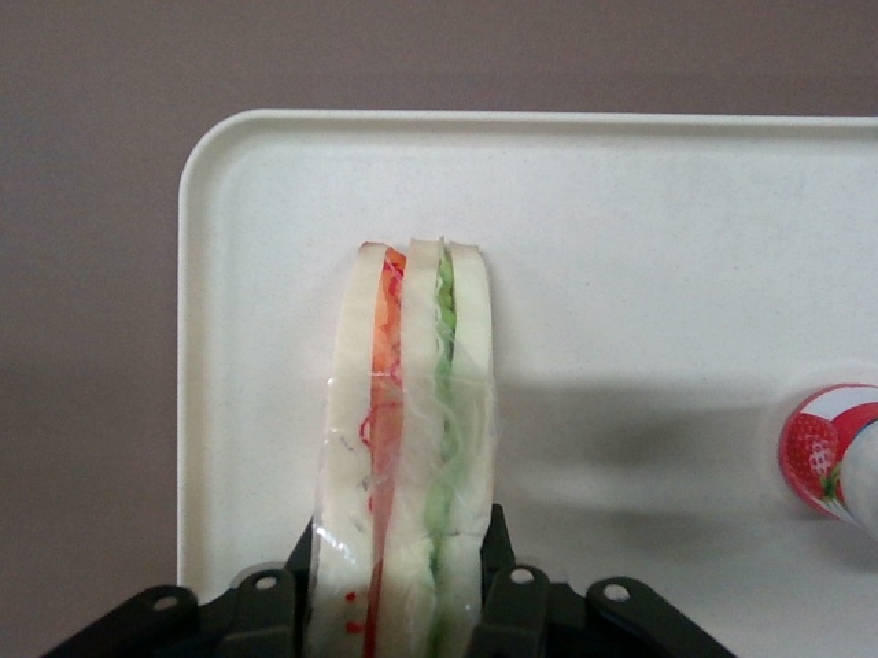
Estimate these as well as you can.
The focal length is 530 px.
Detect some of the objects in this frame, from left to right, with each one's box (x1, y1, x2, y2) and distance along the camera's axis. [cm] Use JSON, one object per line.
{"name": "white plastic tray", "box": [178, 111, 878, 658], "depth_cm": 19.7}
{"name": "red strawberry cup", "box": [778, 384, 878, 526], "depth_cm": 17.0}

